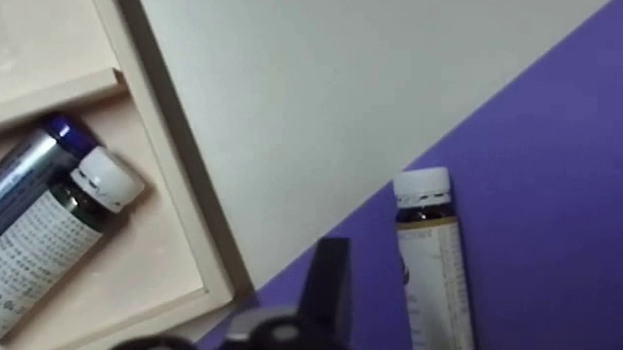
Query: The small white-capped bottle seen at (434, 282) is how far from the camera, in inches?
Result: 10.5 inches
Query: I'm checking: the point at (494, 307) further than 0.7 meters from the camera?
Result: no
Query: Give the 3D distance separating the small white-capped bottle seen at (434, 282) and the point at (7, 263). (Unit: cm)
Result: 14.7 centimeters
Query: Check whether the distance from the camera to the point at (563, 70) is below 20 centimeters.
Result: no
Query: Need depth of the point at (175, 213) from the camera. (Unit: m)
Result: 0.276 meters
